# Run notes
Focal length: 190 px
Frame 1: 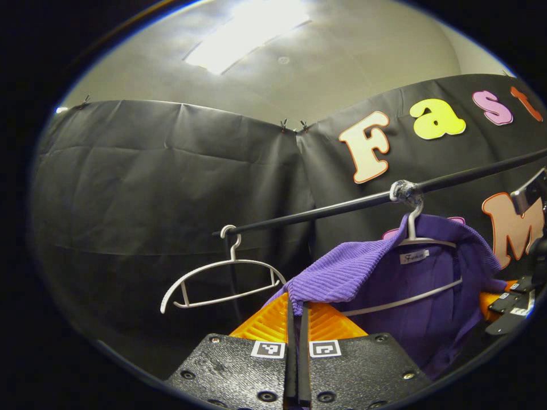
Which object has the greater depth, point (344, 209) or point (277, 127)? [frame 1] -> Point (277, 127), I'd say.
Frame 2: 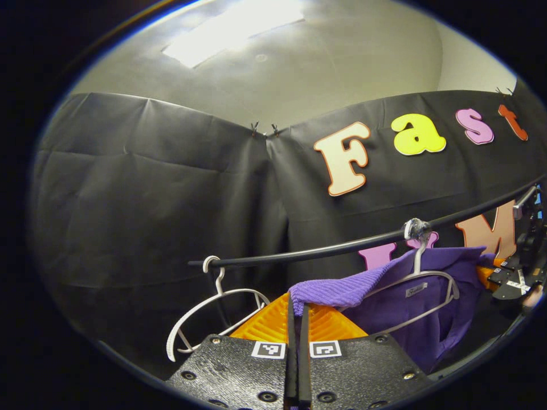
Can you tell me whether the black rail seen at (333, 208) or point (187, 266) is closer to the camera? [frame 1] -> The black rail seen at (333, 208) is closer.
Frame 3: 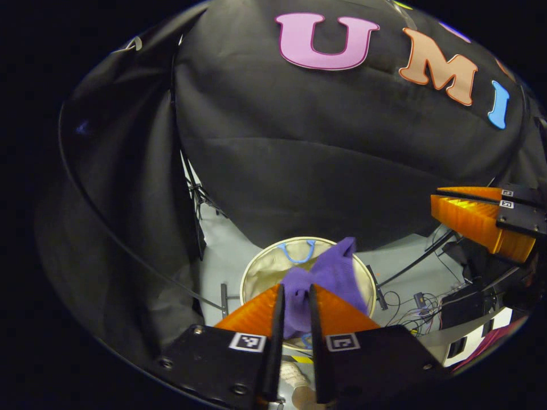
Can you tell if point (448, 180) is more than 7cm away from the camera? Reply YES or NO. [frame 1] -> YES
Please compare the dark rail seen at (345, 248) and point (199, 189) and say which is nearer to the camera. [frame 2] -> Pretty sure it's the dark rail seen at (345, 248).
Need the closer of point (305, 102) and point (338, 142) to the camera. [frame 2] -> point (338, 142)
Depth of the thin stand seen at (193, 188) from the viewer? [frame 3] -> 58.7cm.
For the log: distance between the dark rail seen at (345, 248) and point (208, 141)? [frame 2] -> Straight line: 61.6cm.
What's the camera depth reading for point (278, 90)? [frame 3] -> Close to 33.5cm.
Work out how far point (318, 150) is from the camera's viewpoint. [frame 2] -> Its depth is about 73.0cm.
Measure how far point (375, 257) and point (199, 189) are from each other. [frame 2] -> Just about 65.1cm.
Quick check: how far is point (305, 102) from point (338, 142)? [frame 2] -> The distance is about 42.3cm.
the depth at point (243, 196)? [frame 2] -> I'd estimate 65.4cm.
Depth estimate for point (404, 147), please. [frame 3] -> Roughly 36.1cm.
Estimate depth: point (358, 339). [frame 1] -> Roughly 5.5cm.
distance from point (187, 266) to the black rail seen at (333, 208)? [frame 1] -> Approximately 43.8cm.
